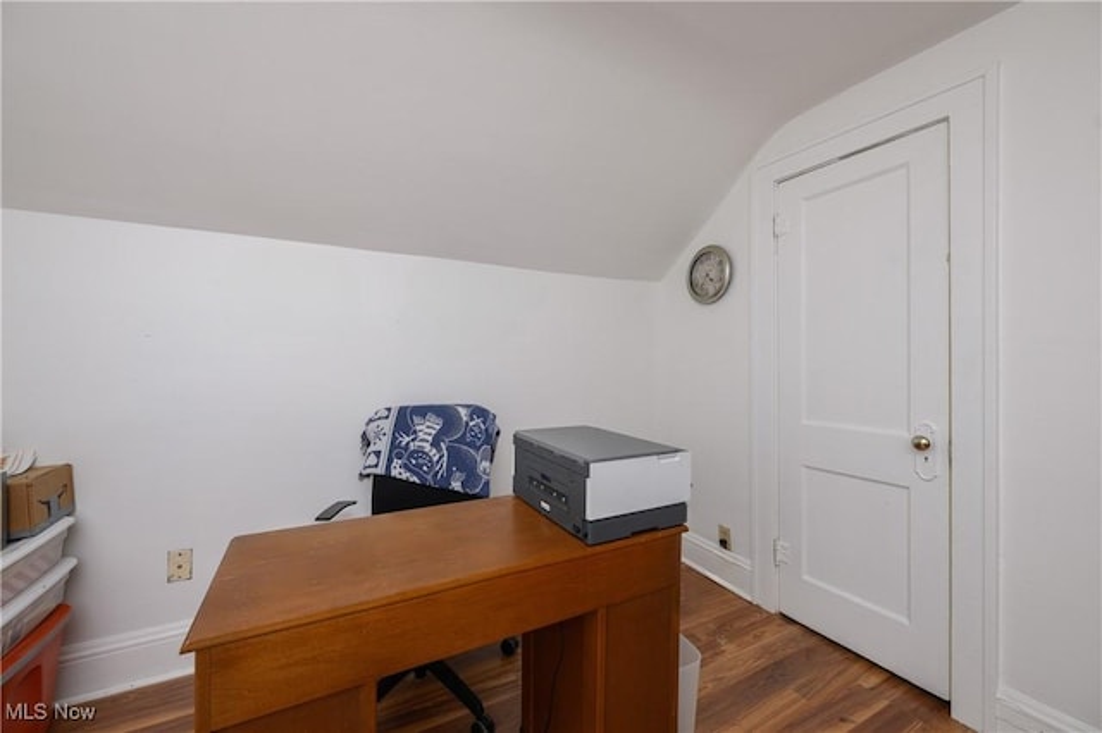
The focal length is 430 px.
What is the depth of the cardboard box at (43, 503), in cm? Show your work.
Opposite edges: (34, 466), (34, 535)
Actual span ≈ 21.8 cm
Span in pixels = 535 - 466 = 69 px
Distance from the camera = focal length · actual span / span in pixels = 430 · 21.8 / 69 = 135.9 cm
